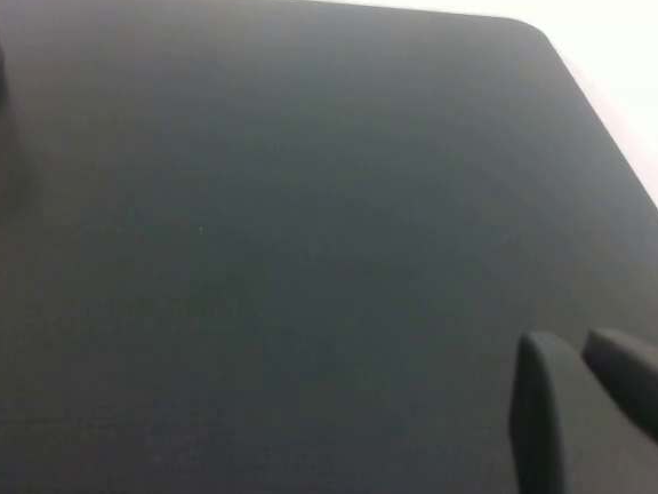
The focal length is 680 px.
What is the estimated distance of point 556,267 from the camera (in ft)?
1.164

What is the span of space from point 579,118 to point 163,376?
0.355 meters

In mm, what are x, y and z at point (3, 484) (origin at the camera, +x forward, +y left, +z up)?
(216, 103, -75)

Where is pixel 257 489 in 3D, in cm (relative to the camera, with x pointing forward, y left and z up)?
(23.2, 2.4, -8.2)

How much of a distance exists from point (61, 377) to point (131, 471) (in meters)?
0.047

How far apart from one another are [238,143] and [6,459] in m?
0.211

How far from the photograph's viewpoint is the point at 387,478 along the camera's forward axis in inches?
9.66

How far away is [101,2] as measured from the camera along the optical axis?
0.475 metres

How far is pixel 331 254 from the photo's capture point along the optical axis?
1.075 feet

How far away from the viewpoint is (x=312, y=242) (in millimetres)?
331

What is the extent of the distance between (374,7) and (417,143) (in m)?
0.196

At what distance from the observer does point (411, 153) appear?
1.340 ft

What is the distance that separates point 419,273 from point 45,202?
0.584ft

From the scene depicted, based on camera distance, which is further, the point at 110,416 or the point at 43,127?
the point at 43,127

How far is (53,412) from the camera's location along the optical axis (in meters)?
0.238

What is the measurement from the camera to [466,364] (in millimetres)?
293

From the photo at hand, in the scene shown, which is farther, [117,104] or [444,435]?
[117,104]

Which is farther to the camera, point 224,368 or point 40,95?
point 40,95

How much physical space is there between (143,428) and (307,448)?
0.059 meters

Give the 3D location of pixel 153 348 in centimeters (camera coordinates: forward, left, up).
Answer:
(26.6, 6.8, -4.0)

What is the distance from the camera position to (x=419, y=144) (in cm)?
41.8
